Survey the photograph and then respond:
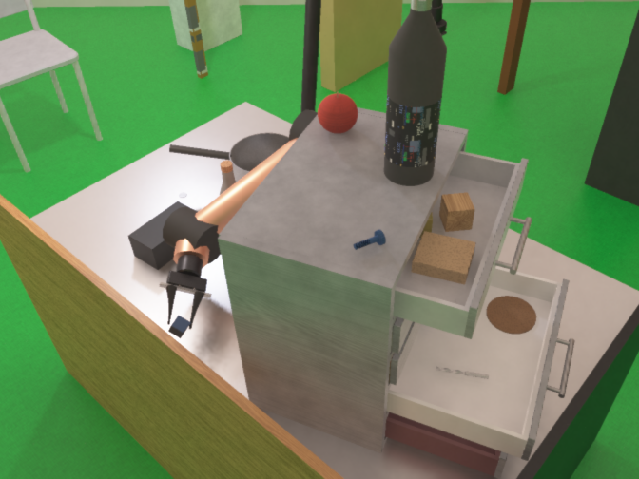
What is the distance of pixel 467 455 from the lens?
1.16m

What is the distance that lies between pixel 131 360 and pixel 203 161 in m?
0.73

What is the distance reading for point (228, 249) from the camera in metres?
1.01

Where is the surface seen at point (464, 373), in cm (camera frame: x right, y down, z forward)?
(28.0, 26.0, 121.9)

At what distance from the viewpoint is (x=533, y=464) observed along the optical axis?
40.27 inches

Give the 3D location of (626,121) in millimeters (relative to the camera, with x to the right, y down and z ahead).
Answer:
(1244, -481, 2550)

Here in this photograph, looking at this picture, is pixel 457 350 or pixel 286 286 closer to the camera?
pixel 286 286

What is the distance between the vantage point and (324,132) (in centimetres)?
121.9

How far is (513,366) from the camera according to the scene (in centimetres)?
123.5

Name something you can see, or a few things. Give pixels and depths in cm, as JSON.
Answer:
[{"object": "cube", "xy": [179, 326], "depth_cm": 134.8}, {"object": "coaster", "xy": [511, 315], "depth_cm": 132.6}, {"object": "block", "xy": [456, 212], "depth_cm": 109.8}, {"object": "box", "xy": [443, 258], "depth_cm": 104.2}]

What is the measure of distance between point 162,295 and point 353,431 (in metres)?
0.61

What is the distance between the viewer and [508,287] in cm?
137.7

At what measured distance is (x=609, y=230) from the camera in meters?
2.61

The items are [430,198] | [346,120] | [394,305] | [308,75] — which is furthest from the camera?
[308,75]

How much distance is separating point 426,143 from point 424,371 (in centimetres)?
46.1

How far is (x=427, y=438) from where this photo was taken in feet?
3.87

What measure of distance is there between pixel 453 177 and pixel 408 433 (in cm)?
50.3

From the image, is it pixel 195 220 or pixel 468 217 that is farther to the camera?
pixel 195 220
